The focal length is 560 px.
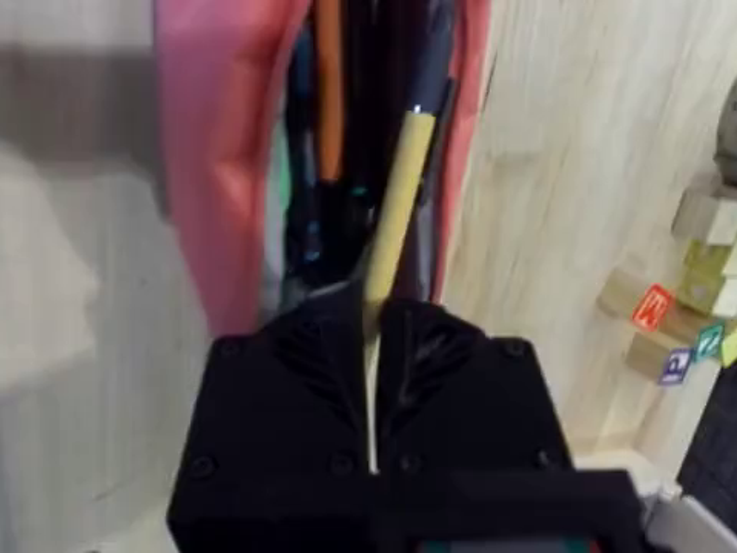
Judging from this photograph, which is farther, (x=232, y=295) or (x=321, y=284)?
(x=321, y=284)

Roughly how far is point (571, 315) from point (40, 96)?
331 mm

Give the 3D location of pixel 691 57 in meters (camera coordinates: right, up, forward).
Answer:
(0.201, 0.136, 0.346)

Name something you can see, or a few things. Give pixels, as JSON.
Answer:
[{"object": "yellow pen", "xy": [393, 200]}]

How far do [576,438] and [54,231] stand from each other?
1.281ft

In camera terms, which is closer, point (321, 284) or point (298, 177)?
point (298, 177)

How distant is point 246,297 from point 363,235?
7.2 centimetres

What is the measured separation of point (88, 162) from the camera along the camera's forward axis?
0.745 ft

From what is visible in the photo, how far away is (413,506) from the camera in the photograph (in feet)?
0.328

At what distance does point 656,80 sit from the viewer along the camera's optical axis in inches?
13.44

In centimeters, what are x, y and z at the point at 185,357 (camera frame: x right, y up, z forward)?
(-9.0, -4.0, 27.6)

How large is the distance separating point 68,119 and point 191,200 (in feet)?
0.264

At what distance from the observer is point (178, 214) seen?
0.186m

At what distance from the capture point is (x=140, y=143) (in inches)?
9.16

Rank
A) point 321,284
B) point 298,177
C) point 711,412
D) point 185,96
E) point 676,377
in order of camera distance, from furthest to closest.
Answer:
point 711,412 > point 676,377 > point 321,284 > point 298,177 > point 185,96

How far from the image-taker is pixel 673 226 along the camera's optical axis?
1.308ft

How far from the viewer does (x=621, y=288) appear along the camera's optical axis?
0.382 m

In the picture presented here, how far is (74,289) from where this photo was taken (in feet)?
0.796
